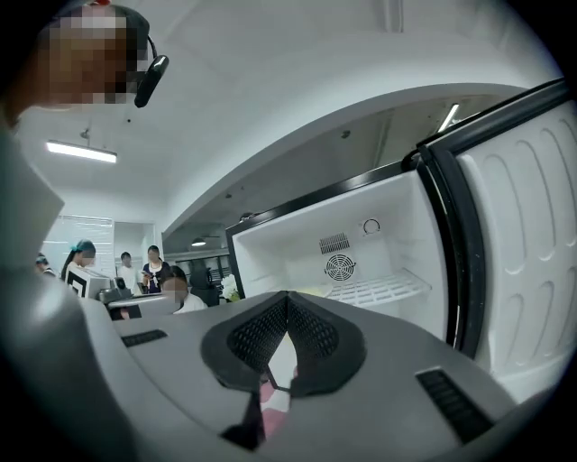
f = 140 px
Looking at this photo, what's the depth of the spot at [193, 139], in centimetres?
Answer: about 182.3 centimetres
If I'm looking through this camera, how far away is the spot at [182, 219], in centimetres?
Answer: about 217.8 centimetres
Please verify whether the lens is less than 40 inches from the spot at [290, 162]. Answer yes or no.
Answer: no
